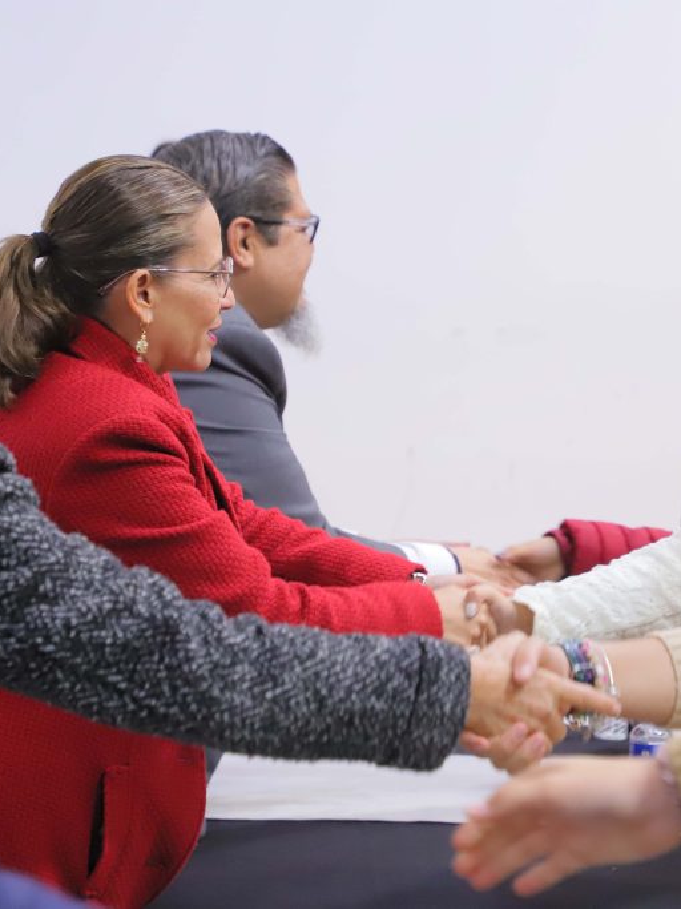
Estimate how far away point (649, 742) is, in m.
2.672
